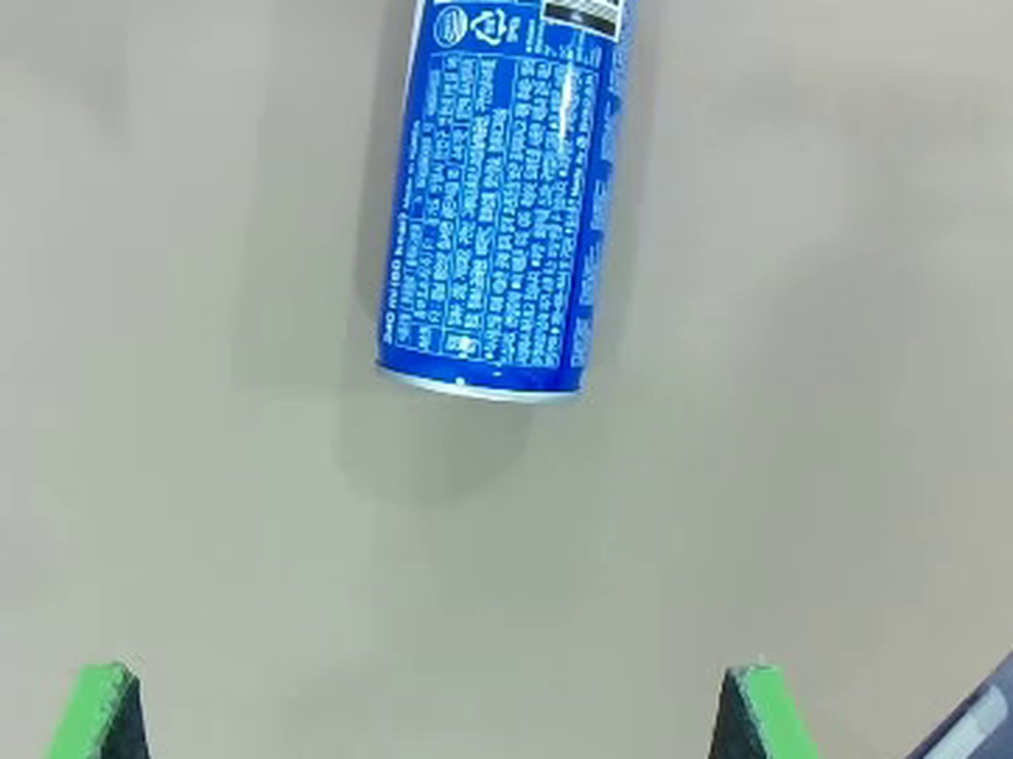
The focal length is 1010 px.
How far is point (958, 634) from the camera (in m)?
0.325
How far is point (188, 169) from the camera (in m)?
0.262
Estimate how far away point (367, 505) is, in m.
0.289
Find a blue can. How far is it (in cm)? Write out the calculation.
Location: (507, 110)
Endpoints: (407, 98), (615, 125)
Size in pixels = √((615 − 407)² + (125 − 98)²) = 210 px
Real size ≈ 4.9 cm
Distance from the camera = focal length × real size ÷ size in pixels = 1010 × 4.9 ÷ 210 = 23.6 cm
